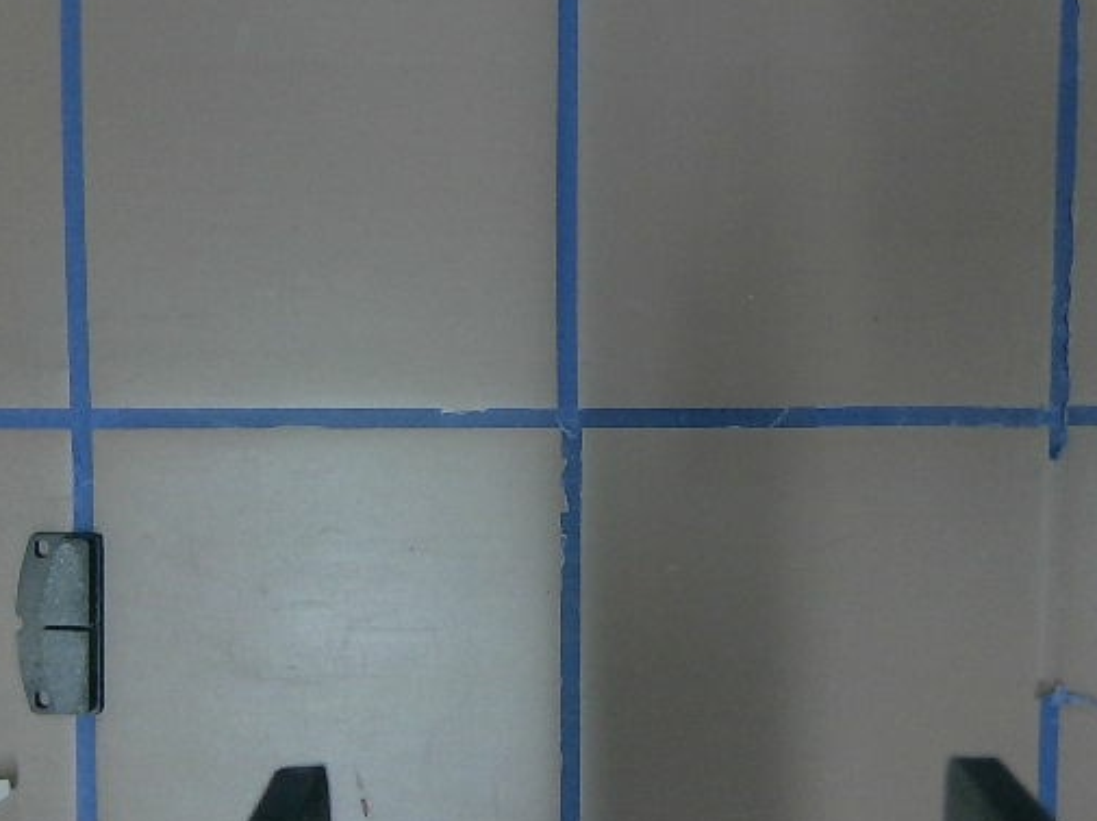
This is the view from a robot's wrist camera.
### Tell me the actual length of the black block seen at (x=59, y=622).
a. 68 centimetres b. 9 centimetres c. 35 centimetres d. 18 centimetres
b

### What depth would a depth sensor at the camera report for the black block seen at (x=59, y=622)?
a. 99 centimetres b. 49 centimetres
b

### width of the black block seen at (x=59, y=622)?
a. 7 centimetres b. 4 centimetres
b

